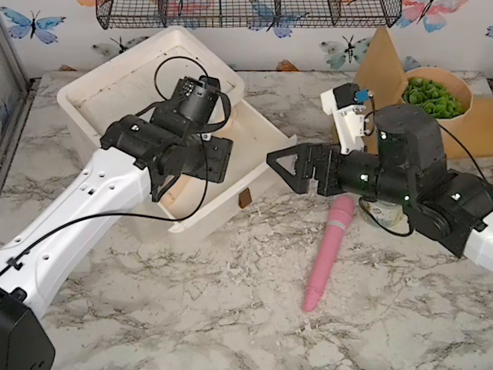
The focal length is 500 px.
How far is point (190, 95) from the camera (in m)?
0.613
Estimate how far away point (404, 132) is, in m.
0.556
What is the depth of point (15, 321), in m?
0.410
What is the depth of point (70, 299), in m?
0.897
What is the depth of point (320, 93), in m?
0.684
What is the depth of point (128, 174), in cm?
52.4
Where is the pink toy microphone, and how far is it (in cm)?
(343, 207), 96.2 cm
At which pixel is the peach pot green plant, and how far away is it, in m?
(441, 90), 0.941 m
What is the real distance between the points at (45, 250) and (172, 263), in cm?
50.0
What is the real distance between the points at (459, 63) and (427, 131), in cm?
79.6
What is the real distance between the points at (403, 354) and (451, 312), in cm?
11.8
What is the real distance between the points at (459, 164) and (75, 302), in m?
0.818
